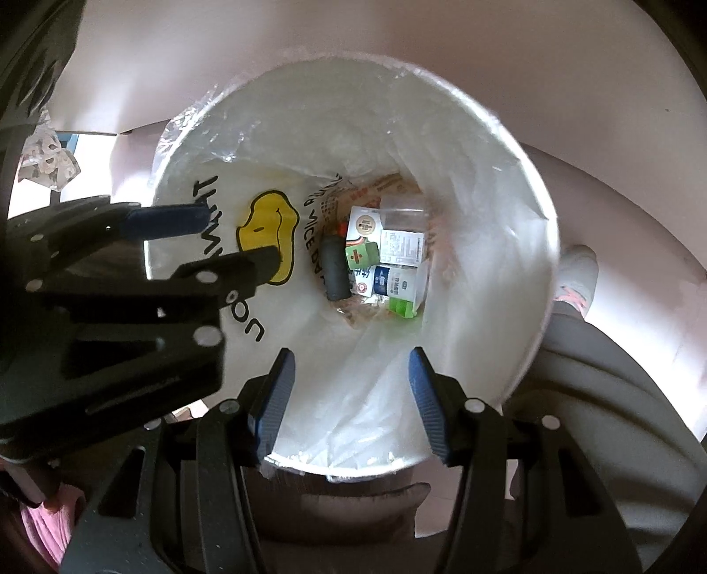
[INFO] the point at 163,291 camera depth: 2.6 inches
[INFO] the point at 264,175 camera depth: 8.8 inches
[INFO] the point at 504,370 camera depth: 4.2 inches
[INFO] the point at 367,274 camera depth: 14.1 inches
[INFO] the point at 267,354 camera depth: 9.6 inches
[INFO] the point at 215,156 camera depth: 5.9 inches
